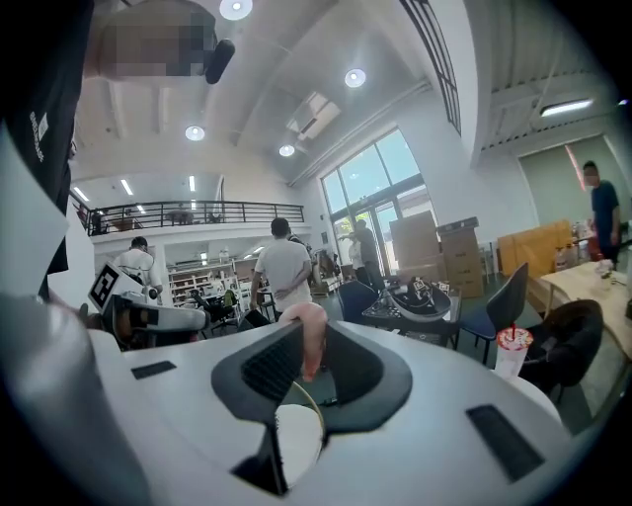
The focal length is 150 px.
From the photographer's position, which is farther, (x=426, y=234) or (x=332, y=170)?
(x=332, y=170)

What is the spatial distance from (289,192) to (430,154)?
5.088 meters

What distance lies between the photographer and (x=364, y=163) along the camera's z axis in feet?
14.340

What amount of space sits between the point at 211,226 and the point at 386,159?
5.560 m

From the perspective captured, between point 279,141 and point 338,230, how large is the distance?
395.7 centimetres

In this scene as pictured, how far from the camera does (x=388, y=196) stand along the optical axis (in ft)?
12.980

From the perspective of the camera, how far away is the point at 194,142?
346.2 centimetres

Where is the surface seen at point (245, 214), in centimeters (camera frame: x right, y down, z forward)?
(-245.1, -115.7, 472.5)

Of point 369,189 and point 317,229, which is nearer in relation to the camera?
point 369,189

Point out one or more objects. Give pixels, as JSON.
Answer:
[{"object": "pink shrimp", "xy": [311, 341]}]

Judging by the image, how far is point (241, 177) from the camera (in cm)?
473.0

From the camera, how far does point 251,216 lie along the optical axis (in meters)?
4.811

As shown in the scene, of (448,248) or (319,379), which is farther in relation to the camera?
(448,248)

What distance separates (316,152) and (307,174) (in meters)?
0.965

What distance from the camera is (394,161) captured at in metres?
3.635

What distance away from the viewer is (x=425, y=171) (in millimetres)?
2909

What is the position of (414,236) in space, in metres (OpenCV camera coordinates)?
(1.653, -0.205, 2.256)

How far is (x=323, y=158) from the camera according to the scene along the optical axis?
4795 mm
